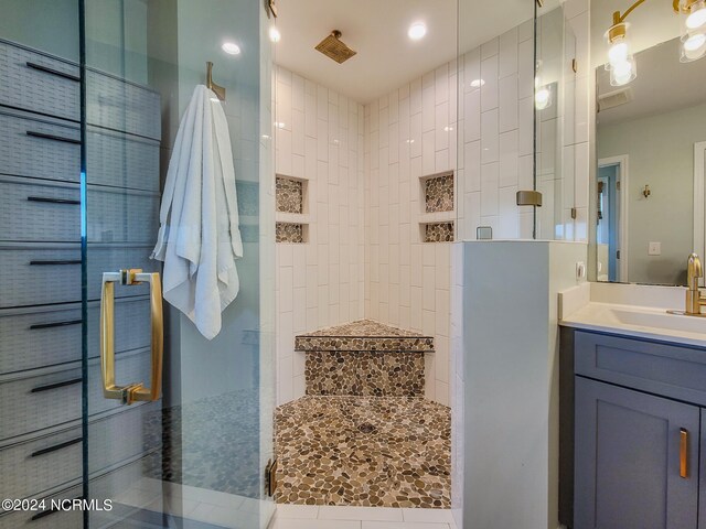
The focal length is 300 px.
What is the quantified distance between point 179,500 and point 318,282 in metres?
1.74

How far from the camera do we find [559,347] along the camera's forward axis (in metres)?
1.20

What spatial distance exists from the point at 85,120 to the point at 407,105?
2378mm

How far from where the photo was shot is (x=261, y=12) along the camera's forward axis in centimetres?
129

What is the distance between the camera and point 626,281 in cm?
151

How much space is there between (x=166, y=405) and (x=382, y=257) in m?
2.11

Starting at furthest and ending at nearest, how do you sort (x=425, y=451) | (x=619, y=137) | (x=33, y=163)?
(x=425, y=451) > (x=619, y=137) > (x=33, y=163)

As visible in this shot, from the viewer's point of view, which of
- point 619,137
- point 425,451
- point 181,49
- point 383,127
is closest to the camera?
point 181,49

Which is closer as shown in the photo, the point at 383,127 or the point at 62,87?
the point at 62,87

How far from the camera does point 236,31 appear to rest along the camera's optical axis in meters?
1.27

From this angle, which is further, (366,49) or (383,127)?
(383,127)

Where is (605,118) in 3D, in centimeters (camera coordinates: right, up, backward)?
(132, 77, -157)

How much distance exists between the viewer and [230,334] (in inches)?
49.8

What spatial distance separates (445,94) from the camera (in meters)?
2.34

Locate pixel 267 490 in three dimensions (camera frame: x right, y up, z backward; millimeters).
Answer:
(-375, -995, -1310)

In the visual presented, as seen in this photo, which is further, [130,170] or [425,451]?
[425,451]

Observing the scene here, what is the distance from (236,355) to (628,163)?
6.90 ft

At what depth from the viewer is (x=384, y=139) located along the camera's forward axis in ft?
9.31

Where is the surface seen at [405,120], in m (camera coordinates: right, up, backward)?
(0.47, 1.28, -2.65)

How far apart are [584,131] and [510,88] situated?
19.3 inches

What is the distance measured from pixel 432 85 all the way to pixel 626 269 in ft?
6.19

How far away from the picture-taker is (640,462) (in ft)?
3.37

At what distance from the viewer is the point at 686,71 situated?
135 cm
